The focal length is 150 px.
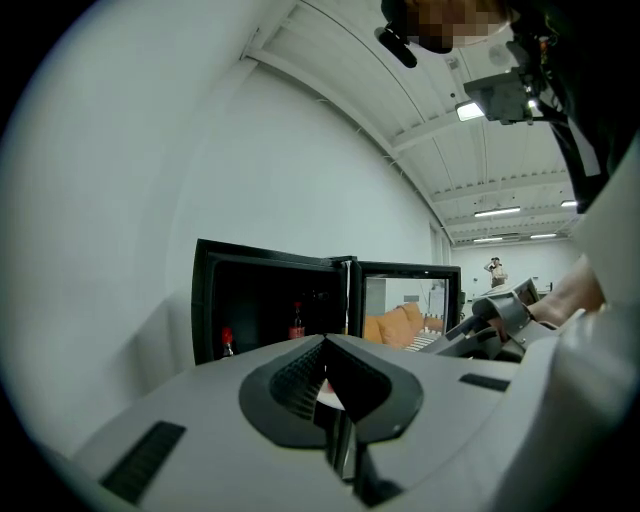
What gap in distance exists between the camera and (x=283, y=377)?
0.195ft

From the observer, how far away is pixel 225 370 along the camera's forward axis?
0.05 metres

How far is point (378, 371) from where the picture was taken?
5.5cm

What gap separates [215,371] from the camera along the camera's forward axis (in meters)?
0.05

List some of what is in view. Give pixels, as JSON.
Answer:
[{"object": "fridge", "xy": [269, 300]}]

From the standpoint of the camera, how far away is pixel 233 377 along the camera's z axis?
0.157ft
